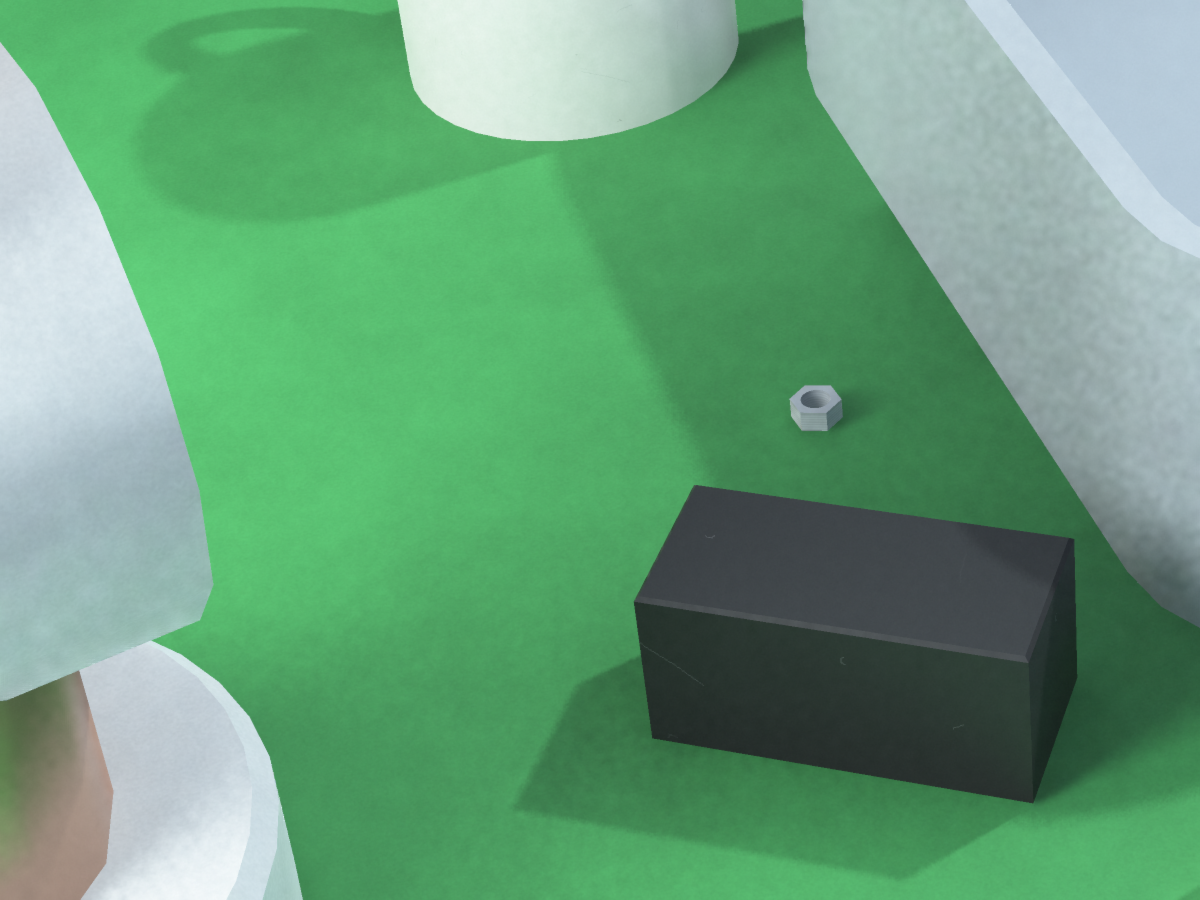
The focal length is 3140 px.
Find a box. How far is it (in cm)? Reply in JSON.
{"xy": [860, 640], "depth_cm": 56.3}
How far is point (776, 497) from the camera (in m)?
0.595
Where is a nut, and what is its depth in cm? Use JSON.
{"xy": [816, 407], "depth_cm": 67.5}
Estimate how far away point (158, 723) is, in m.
0.566
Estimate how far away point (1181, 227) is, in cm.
56.3
